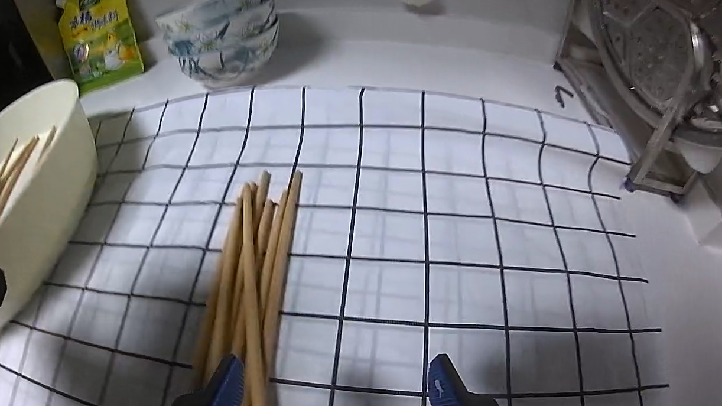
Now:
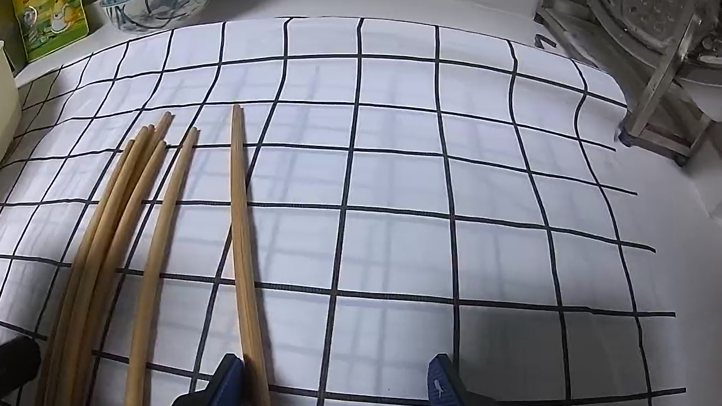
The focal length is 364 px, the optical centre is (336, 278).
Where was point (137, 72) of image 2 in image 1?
[222, 126]
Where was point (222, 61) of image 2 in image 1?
[304, 124]
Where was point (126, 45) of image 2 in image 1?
[204, 97]
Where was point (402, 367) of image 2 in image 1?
[473, 373]
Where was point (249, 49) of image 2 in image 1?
[328, 115]
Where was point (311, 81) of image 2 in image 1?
[384, 149]
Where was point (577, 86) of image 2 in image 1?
[591, 151]
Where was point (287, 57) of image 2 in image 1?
[362, 125]
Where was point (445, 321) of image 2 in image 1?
[498, 341]
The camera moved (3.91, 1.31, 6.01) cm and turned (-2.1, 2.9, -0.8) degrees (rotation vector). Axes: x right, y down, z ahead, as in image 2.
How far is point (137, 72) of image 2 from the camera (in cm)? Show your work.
Match in image 1: (222, 126)
Lens distortion: too large to triangulate
Estimated depth ~ 20.9 cm
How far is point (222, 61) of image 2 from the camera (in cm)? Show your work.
Match in image 1: (304, 124)
Lens distortion: too large to triangulate
Estimated depth ~ 20.4 cm
